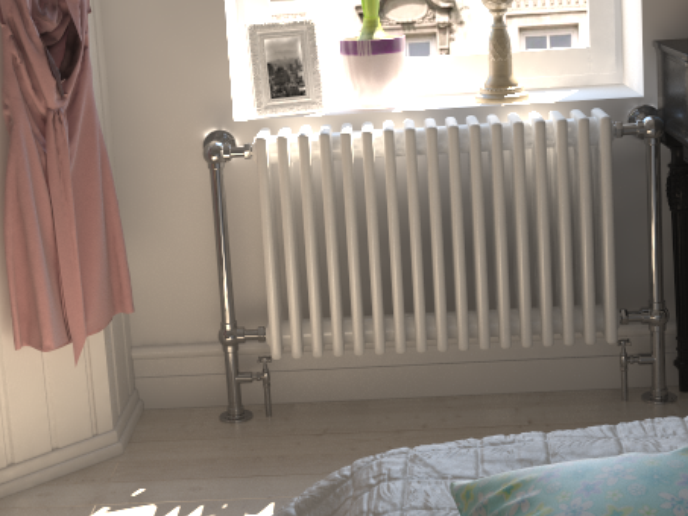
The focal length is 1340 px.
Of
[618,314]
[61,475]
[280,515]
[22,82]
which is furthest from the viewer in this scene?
[618,314]

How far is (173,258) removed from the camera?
126 inches

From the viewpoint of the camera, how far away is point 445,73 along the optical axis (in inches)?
131

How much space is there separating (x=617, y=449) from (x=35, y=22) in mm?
1649

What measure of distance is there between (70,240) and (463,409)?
1.01m

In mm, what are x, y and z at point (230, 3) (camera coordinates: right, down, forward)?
(-272, -608, 3161)

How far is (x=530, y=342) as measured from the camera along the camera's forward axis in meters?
3.07

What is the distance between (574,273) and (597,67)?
1.73ft

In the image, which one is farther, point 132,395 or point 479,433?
point 132,395

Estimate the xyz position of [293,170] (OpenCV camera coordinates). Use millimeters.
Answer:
(-118, -206, 3147)

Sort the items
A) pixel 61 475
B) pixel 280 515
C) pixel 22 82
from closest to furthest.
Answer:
pixel 280 515, pixel 22 82, pixel 61 475

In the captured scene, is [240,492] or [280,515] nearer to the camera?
[280,515]

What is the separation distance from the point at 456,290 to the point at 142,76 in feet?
2.89

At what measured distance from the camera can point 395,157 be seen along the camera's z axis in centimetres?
302

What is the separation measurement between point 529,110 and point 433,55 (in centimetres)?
35

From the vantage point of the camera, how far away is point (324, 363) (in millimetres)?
3252

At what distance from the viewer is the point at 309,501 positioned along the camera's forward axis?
5.39ft

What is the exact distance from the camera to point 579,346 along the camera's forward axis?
10.6ft

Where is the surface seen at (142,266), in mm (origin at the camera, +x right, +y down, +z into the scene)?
(-485, 19, 3213)

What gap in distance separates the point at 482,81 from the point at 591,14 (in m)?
0.31

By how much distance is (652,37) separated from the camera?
3.05 m

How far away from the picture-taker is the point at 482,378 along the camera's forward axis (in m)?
3.24
